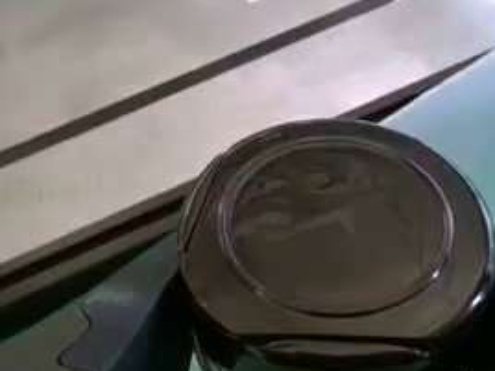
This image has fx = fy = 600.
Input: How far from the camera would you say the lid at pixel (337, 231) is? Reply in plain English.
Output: The range from the camera to the lid at pixel (337, 231) is 3.4 in.
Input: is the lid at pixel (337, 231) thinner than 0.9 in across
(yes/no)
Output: No.
